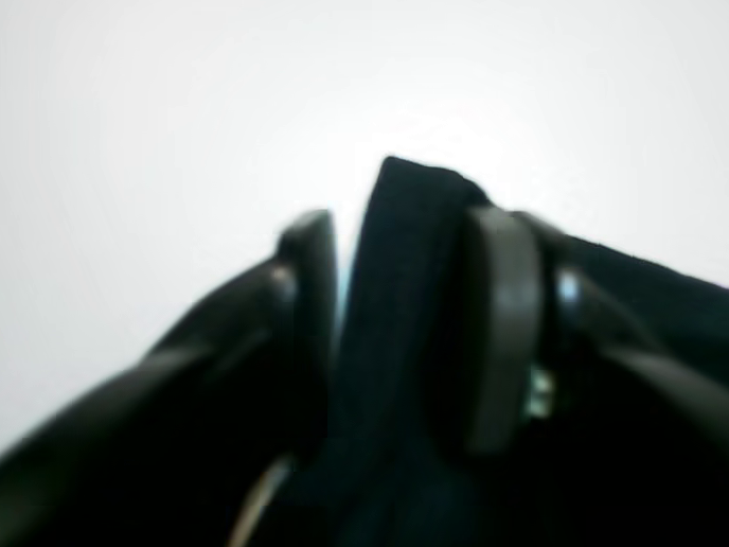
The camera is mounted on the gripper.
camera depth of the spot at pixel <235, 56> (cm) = 15.0
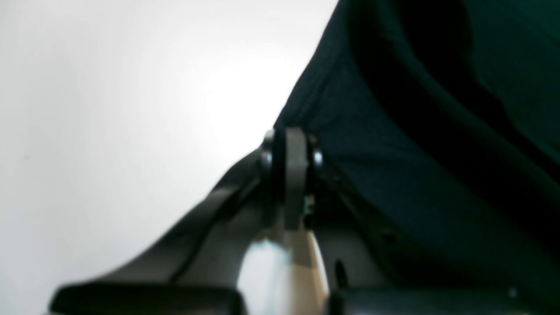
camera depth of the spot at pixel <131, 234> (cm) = 11.1
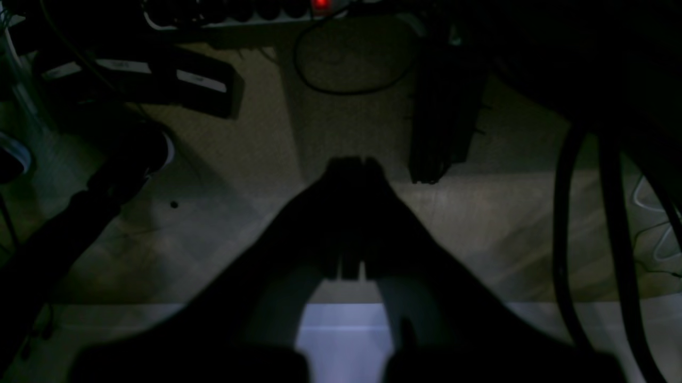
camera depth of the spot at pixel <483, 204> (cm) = 74.2
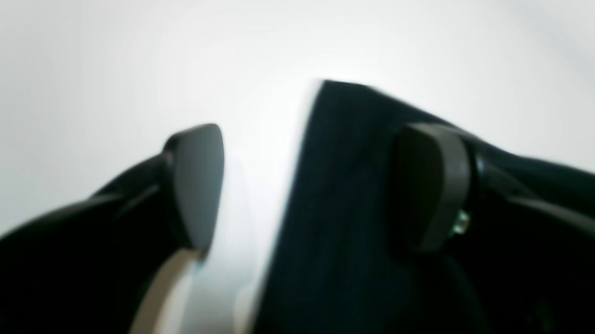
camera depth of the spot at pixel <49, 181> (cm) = 14.0
